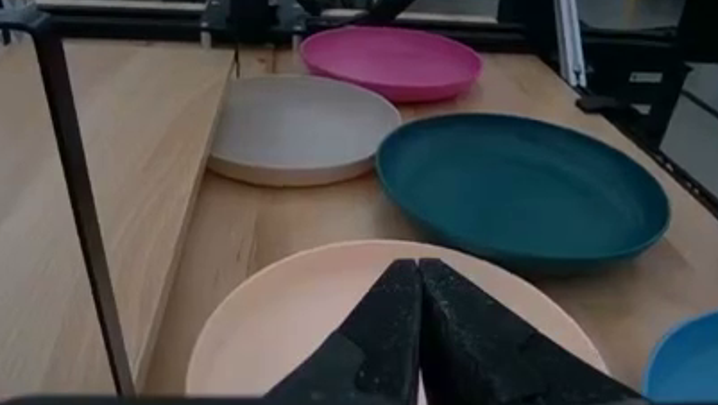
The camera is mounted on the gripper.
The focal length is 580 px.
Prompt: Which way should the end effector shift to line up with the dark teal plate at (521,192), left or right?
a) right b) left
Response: a) right

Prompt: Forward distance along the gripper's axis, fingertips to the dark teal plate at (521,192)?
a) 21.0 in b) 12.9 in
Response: b) 12.9 in

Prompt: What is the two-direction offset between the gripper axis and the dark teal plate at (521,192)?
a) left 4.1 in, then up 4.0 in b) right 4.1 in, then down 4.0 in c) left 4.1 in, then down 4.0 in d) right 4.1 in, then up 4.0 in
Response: b) right 4.1 in, then down 4.0 in

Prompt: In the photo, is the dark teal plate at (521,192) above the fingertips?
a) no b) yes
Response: b) yes

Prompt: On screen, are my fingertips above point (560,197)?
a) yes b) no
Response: b) no

